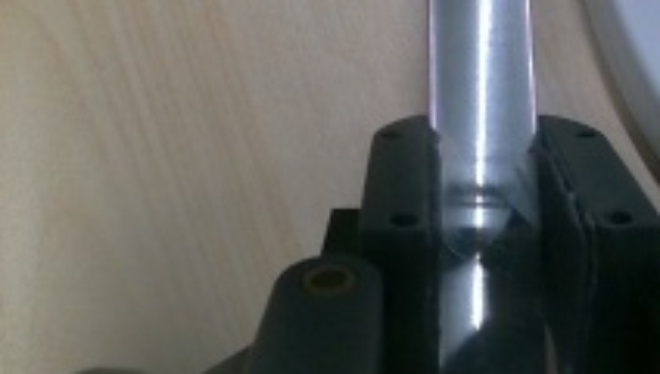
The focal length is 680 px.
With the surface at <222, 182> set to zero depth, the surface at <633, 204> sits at -5.0 centimeters.
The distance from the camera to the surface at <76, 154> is 12.5 centimeters.
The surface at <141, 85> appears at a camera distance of 12.6 centimeters.
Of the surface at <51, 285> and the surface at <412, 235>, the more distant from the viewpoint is the surface at <51, 285>.
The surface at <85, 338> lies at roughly 11.8 centimeters from the camera.
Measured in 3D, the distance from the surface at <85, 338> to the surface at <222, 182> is 3.3 centimeters.
